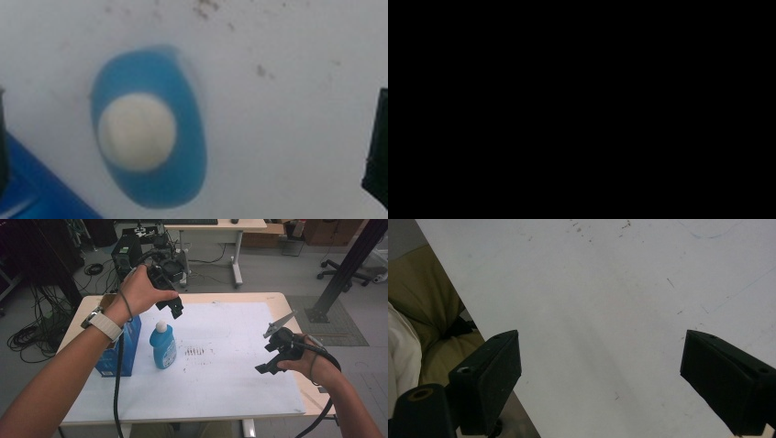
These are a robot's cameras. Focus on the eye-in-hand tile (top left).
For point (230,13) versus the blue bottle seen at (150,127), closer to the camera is the blue bottle seen at (150,127).
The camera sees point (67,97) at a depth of 37.2 centimeters.
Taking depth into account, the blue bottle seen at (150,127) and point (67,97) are 21.4 centimeters apart.
